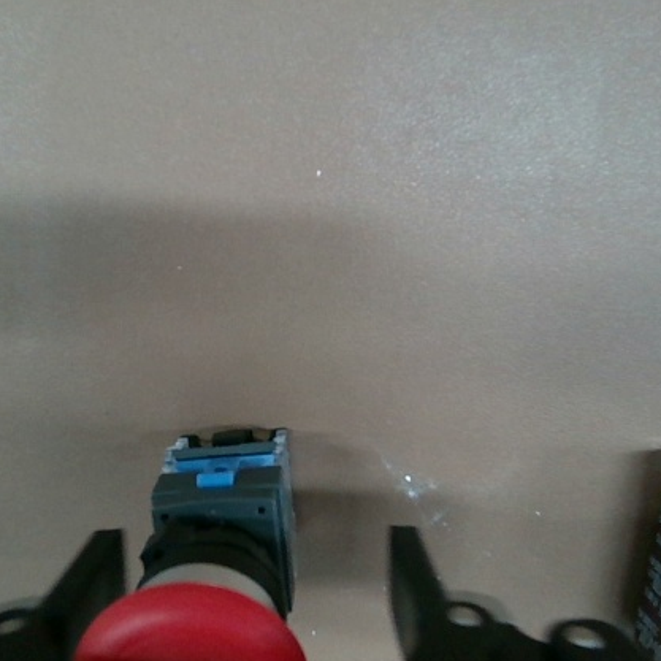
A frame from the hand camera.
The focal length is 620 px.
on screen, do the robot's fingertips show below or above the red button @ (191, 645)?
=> Above
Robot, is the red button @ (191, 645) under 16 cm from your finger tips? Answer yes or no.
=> Yes
